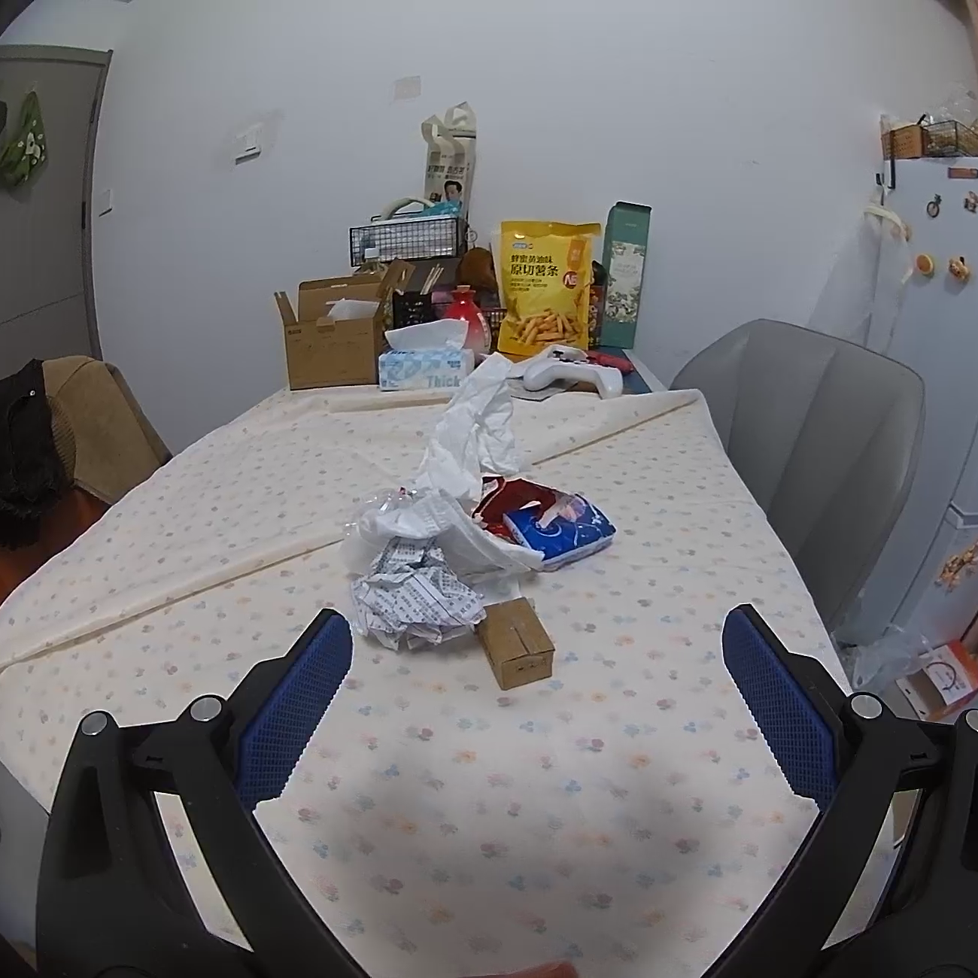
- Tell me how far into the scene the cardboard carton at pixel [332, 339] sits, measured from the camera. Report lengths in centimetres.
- 67.3 cm.
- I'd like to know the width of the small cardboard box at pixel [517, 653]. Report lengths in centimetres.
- 3.6 cm.
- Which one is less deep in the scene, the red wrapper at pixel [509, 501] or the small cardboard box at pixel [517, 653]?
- The small cardboard box.
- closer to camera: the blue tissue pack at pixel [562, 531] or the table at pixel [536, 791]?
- The table.
